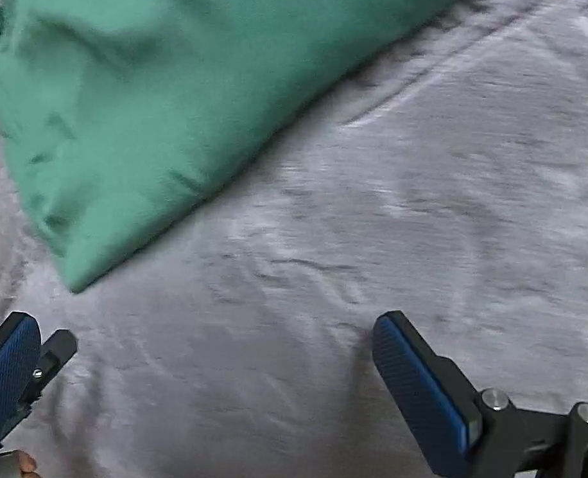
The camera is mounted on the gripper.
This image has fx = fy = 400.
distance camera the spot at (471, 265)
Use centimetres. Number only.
12
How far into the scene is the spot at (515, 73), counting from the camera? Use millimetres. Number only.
95
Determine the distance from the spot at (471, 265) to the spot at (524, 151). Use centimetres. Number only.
4
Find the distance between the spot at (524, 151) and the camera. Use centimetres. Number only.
10
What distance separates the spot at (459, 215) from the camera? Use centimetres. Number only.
11
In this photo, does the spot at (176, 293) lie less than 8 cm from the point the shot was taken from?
No.
